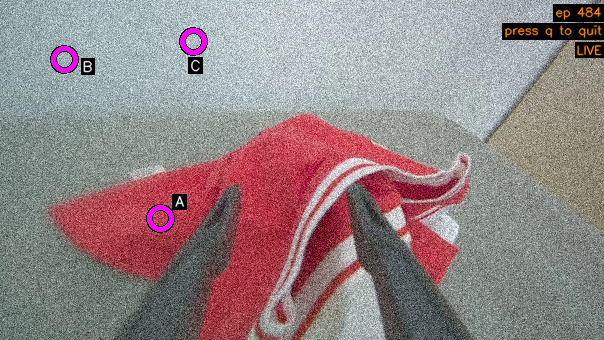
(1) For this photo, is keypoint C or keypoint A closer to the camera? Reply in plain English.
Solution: Of keypoint C and keypoint A, the lower depth value goes to keypoint A.
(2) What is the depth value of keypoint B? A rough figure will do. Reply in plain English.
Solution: Keypoint B is at a depth of 14 inches.
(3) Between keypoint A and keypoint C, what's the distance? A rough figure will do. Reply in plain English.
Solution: Taking depth into account, keypoint A and keypoint C are 15 inches apart.
